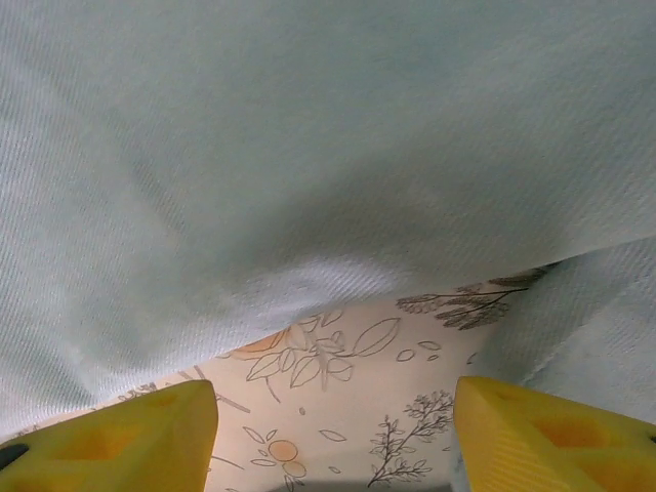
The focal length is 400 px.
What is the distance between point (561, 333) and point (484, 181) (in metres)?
0.049

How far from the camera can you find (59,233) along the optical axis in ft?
0.481

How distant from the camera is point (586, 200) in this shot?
10.1 cm

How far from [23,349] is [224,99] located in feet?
0.495

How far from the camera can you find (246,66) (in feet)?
0.358

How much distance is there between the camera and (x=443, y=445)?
139 mm

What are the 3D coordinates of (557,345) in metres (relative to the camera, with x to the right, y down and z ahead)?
(0.065, 0.029, 0.114)

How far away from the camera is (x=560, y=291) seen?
110 mm

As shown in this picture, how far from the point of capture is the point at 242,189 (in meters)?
0.123

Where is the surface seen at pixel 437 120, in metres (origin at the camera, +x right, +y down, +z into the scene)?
(0.027, -0.032, 0.102)

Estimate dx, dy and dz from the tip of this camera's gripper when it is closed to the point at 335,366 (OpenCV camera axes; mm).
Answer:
(0, 6, 45)

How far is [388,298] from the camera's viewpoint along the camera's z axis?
0.405ft

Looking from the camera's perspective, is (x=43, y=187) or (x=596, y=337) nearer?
(x=596, y=337)

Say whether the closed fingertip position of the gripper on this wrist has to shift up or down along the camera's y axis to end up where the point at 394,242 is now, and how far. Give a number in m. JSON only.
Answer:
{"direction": "up", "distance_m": 0.037}

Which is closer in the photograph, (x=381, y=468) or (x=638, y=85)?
(x=638, y=85)

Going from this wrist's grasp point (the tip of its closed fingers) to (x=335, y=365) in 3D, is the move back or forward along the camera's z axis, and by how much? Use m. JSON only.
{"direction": "forward", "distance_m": 0.045}

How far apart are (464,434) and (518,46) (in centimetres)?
9.0

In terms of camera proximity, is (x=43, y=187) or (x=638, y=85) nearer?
(x=638, y=85)

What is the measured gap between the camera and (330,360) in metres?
0.138

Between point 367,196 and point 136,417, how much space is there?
7.7cm

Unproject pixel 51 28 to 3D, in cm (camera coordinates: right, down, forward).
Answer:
(-8.4, -6.5, 11.9)

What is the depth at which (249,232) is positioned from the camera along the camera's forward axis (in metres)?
0.127

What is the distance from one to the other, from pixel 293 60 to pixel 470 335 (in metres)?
0.094

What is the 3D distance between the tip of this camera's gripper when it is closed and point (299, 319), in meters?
0.044

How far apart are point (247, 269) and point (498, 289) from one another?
0.255 ft

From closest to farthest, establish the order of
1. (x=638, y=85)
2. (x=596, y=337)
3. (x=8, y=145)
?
(x=638, y=85), (x=596, y=337), (x=8, y=145)

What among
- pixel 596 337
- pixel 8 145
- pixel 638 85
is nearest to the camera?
pixel 638 85
